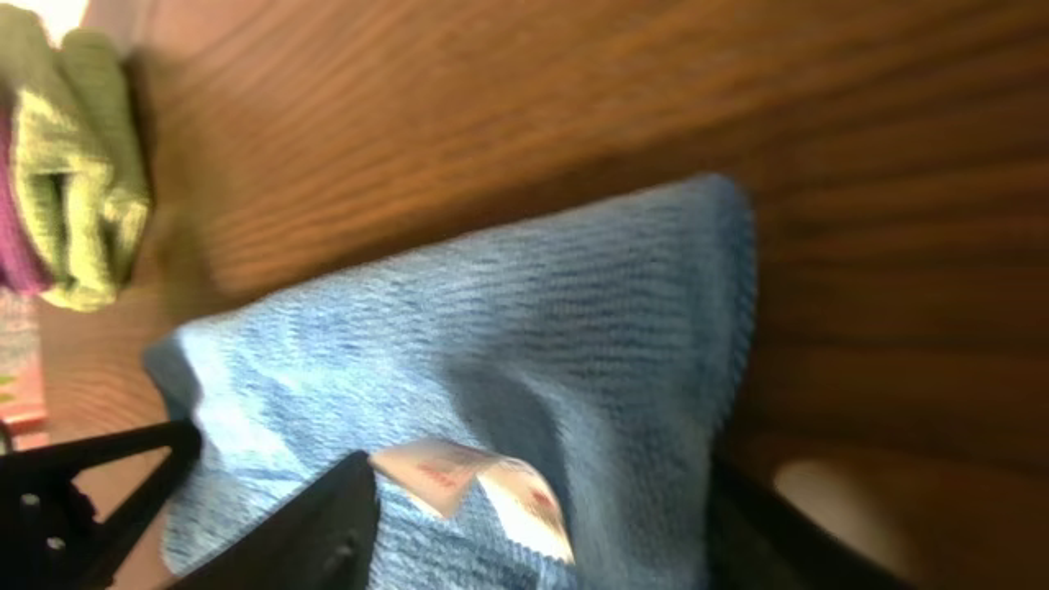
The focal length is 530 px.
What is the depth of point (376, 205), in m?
0.156
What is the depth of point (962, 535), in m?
0.070
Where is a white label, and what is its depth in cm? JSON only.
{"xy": [435, 467], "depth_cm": 10.8}
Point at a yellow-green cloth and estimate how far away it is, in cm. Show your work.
Location: (77, 177)
Endpoints: (51, 48), (104, 305)
Span in pixels = sqrt((104 - 51)^2 + (305 - 48)^2) = 262 px
Actual span ≈ 15.7 cm
Distance from the camera = focal length * actual span / span in pixels = 530 * 15.7 / 262 = 31.8 cm
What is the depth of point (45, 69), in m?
0.296
